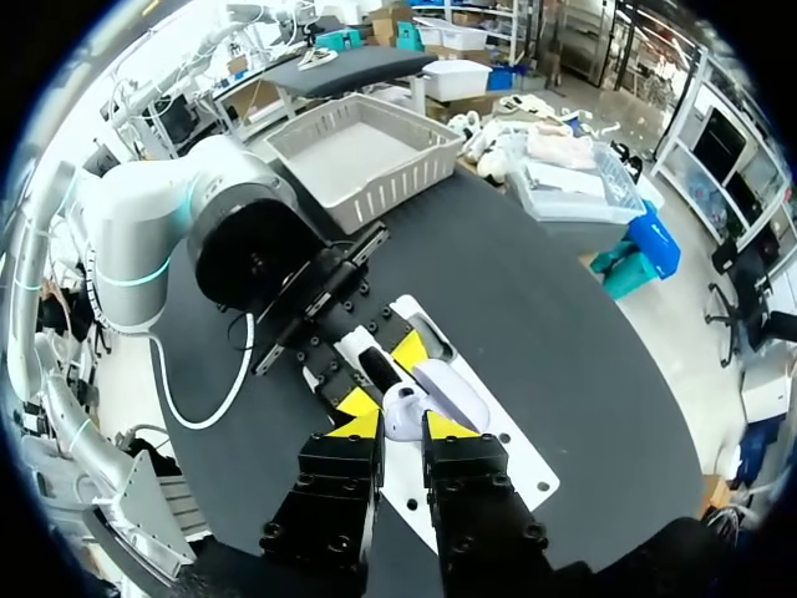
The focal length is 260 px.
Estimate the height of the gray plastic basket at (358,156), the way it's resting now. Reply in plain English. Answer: The gray plastic basket at (358,156) rises 84 millimetres from the table.
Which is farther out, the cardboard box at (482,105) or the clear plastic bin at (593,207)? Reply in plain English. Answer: Measured from the camera, the farther of the cardboard box at (482,105) and the clear plastic bin at (593,207) is the cardboard box.
